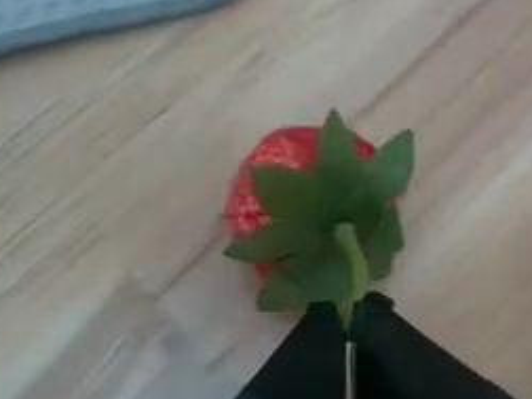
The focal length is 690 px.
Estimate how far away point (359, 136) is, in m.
0.14
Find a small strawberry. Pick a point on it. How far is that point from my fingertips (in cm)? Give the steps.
Where the fingertips would meet: pixel (342, 330), depth: about 11.0 cm
Small strawberry: pixel (311, 214), depth: about 13.0 cm
Forward = object depth - fingertip depth = 13.0 - 11.0 = 2.0 cm
Right of the fingertips: about -0.4 cm
Down from the fingertips: about -1.8 cm
Distance = sqrt(forward^2 + right^2 + down^2) = sqrt(2.0^2 + (-0.4)^2 + (-1.8)^2) = 2.7 cm
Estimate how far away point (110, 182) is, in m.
0.15
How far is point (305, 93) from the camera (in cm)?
16.1
